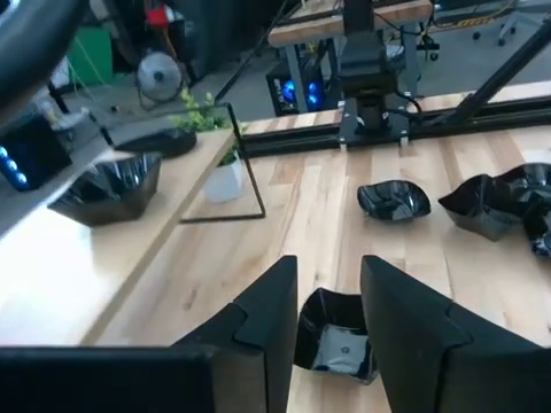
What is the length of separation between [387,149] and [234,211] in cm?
28.9

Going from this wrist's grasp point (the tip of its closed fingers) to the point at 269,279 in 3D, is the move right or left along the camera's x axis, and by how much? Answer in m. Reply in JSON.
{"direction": "left", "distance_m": 0.018}

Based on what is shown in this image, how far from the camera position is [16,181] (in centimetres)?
343.2

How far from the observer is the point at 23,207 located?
3115mm

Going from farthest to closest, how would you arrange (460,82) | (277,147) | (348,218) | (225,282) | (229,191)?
(460,82) → (277,147) → (229,191) → (348,218) → (225,282)

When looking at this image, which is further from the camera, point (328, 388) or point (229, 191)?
point (229, 191)

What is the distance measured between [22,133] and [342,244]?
3.817m

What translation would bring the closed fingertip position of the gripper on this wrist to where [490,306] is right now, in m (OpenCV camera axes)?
(0.193, 0.078, 0.239)

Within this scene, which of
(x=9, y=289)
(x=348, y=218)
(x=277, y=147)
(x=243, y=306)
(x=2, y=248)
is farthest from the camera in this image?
(x=277, y=147)

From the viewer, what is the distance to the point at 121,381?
1.43 inches

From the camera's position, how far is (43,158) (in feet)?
11.616

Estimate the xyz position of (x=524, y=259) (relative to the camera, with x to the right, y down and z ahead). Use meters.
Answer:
(0.267, 0.057, 0.380)

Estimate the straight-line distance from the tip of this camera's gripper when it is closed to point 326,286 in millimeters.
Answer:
330

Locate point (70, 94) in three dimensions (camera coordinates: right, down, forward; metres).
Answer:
(-2.867, -1.570, 5.369)

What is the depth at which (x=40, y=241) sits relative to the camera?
38.0cm

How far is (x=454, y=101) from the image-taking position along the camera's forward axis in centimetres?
71.8

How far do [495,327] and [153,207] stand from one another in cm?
35.2

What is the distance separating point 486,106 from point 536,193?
0.294 meters

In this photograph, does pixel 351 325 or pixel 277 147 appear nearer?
pixel 351 325

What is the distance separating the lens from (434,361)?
60 mm

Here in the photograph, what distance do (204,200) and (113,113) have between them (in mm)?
4470

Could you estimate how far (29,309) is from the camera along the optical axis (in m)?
0.294

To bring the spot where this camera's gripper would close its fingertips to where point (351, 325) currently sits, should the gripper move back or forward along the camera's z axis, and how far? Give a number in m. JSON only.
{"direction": "forward", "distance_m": 0.261}

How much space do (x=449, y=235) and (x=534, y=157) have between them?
214 millimetres

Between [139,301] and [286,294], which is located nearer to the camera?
[286,294]

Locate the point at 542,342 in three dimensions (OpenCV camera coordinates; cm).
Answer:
(23.2, 11.8, 30.5)

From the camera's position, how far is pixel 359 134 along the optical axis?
670 millimetres
